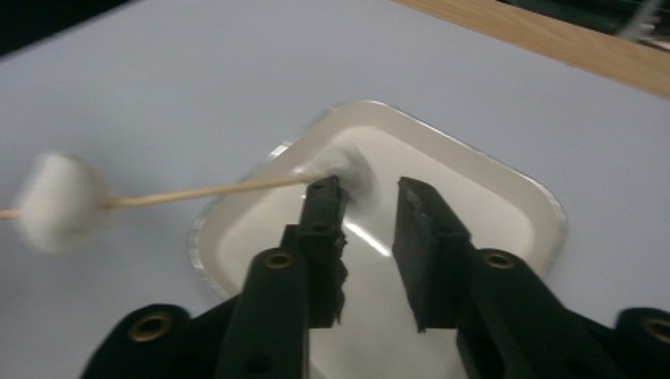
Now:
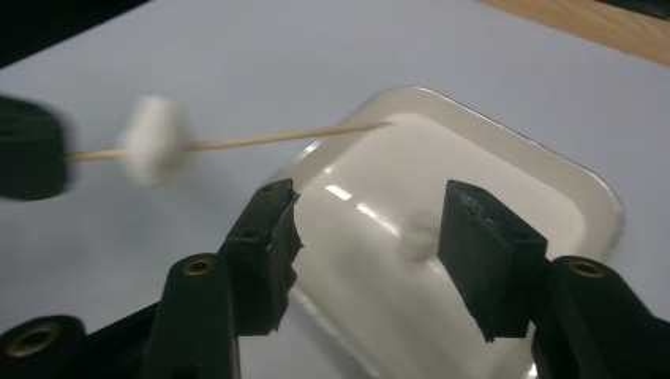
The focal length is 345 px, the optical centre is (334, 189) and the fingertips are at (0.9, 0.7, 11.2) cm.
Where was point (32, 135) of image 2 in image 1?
out of view
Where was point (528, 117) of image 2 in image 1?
[480, 129]
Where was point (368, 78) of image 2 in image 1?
[324, 91]
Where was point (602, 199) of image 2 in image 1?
[546, 208]
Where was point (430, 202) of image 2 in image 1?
[388, 204]
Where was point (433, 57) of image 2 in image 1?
[388, 70]
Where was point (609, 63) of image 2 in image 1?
[555, 75]
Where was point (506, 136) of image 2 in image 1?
[457, 148]
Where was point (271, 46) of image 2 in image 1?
[229, 60]
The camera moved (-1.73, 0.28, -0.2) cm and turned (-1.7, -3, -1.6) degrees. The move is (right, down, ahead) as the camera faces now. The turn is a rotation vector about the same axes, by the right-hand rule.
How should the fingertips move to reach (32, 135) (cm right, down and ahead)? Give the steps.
Same point in image 1: out of view, so can't triangulate
Depth ≈ 12.8 cm
Right of the camera = (x - centre x) × depth / focal length = (32 - 334) × 12.8 / 345 = -11.2 cm
Down from the camera = (y - centre y) × depth / focal length = (135 - 189) × 12.8 / 345 = -2.0 cm
From the fingertips = (right, down, depth) - fingertips = (-11.2, -2.0, 12.8) - (0.9, 0.7, 11.2) = (-12.1, -2.7, 1.6) cm
Between the fingers? no
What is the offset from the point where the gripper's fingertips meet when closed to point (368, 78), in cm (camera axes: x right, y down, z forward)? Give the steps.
Same point in image 1: (324, 91)
Lens distortion: small
Corrected for the turn = (324, 91) rotated by (1.7, 3, 1.6) degrees = (345, 80)
Shift in x = 345 - 368 = -23 px
Pixels from centre = 345 - 334 = 11 px
Depth = (focal length × move right - pixels from centre × move ahead) / shift = (345 × (-1.73) - 11 × (-0.2)) / (-23) = (-596.85 - (-2.2)) / (-23) = -594.65 / (-23) = 25.9 cm
Right of the camera = (x - centre x) × depth / focal length = (368 - 334) × 25.9 / 345 = 2.6 cm
Down from the camera = (y - centre y) × depth / focal length = (78 - 189) × 25.9 / 345 = -8.3 cm
From the fingertips = (right, down, depth) - fingertips = (2.6, -8.3, 25.9) - (0.9, 0.7, 11.2) = (1.7, -9.0, 14.7) cm
Between the fingers? no
